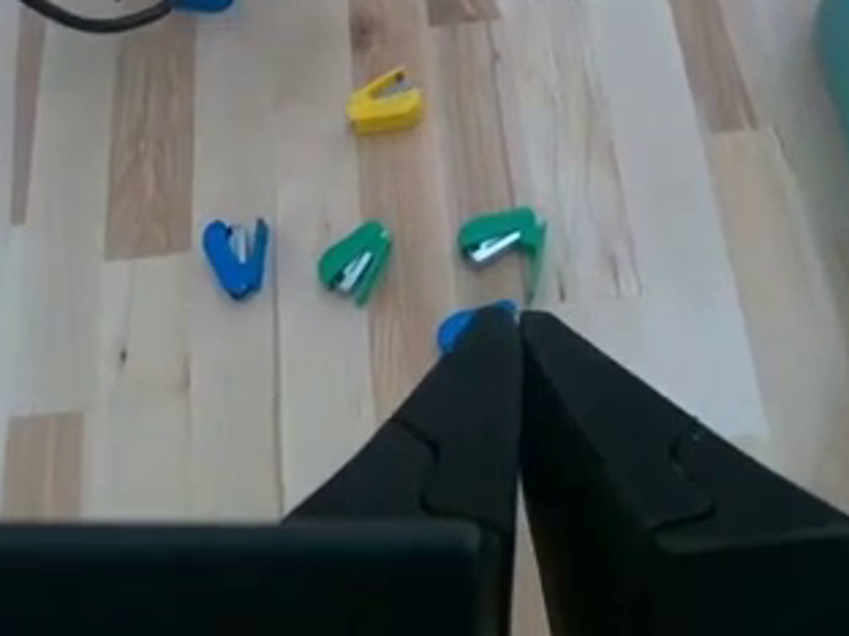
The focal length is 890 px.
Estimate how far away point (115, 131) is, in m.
0.477
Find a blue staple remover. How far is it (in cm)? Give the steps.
Pixel: (235, 256)
Edges: (234, 225), (239, 301)
Span in the image = sqrt((239 - 234)^2 + (301 - 225)^2) = 76 px
Real span: about 3.8 cm
Distance from the camera = focal length * real span / span in the image = 890 * 3.8 / 76 = 44.5 cm
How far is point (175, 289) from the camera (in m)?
0.440
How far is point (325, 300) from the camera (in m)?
0.431
